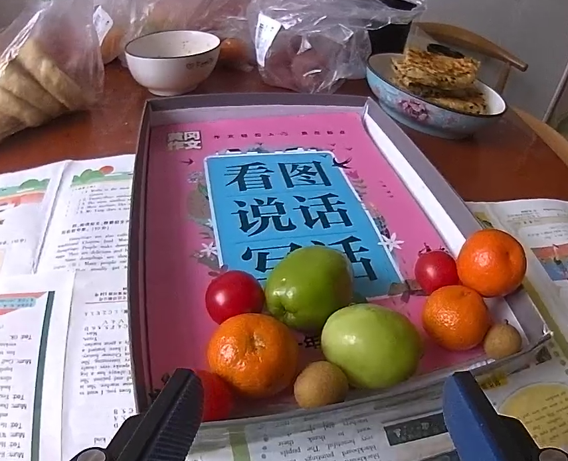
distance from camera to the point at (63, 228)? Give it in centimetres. 28.1 centimetres
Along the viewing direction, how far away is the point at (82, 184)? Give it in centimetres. 32.2 centimetres
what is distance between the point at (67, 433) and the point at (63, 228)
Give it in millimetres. 161 millimetres
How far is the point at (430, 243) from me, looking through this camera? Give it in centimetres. 29.2 centimetres
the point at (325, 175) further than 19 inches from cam No
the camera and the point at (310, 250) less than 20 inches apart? Yes
